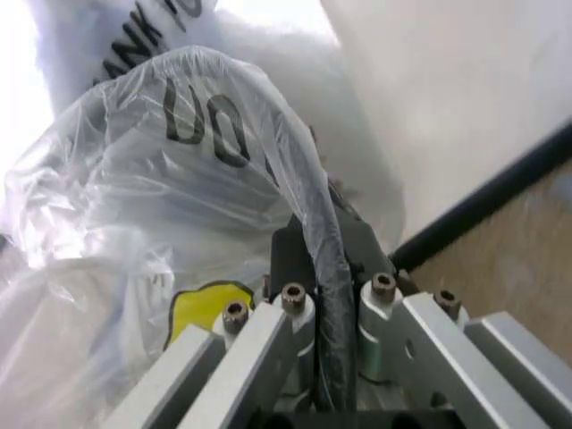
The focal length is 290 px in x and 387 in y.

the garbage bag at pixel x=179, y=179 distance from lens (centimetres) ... 16.0
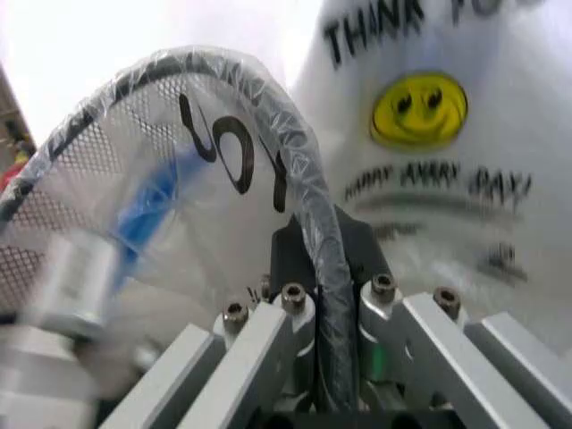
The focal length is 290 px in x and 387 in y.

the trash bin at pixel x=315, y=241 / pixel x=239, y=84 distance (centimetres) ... 6.1
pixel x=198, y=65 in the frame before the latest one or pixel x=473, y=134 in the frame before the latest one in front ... pixel x=198, y=65 in the frame before the latest one
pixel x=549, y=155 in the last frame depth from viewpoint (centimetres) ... 23.9
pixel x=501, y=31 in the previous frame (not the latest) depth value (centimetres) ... 32.2
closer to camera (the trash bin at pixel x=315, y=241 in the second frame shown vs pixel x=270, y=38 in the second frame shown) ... trash bin at pixel x=315, y=241 in the second frame shown
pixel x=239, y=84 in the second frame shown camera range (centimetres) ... 12.3
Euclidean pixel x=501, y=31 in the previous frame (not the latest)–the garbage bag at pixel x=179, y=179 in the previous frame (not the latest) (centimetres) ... 37.2
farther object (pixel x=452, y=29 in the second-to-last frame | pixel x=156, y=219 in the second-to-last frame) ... pixel x=452, y=29 in the second-to-last frame
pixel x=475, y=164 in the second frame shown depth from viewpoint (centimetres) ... 29.5
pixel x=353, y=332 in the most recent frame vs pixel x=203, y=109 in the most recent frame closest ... pixel x=353, y=332 in the most recent frame
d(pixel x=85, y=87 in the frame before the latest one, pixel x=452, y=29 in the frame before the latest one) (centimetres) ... 37.3
